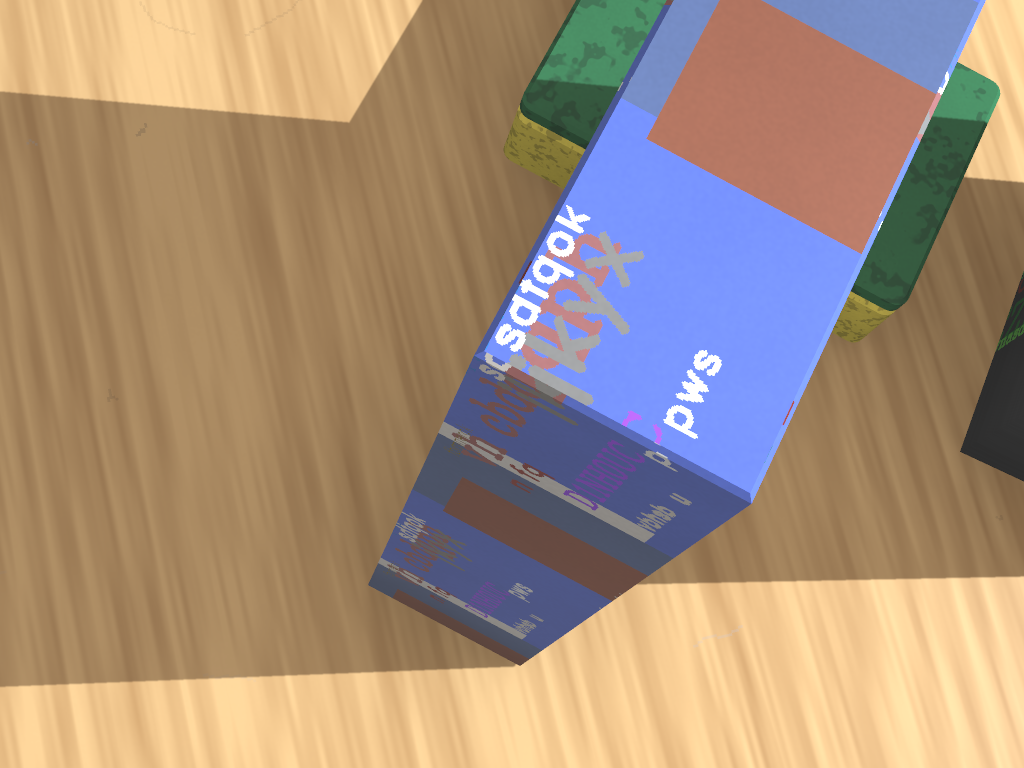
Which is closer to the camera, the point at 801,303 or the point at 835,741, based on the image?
the point at 801,303

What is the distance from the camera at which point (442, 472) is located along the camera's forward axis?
246mm

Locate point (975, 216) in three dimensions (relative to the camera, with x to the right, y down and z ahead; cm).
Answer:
(11.1, -4.0, 40.2)

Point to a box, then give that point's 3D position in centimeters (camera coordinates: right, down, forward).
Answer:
(669, 309), at (1.9, -0.9, 19.9)

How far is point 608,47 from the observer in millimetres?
365

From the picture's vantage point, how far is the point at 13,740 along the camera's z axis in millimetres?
336

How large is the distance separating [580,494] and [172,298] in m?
0.168

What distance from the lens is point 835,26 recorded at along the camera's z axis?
0.213m

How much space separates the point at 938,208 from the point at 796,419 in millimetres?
56

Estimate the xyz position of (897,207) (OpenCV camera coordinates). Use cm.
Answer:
(8.4, -3.8, 36.5)

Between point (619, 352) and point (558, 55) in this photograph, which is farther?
point (558, 55)

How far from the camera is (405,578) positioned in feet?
1.081

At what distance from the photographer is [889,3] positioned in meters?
0.215

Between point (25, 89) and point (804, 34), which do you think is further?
point (25, 89)

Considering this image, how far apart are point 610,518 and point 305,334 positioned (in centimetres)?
15.6

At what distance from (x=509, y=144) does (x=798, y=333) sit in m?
0.188

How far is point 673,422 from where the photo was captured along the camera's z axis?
0.195 metres

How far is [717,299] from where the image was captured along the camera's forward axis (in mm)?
200
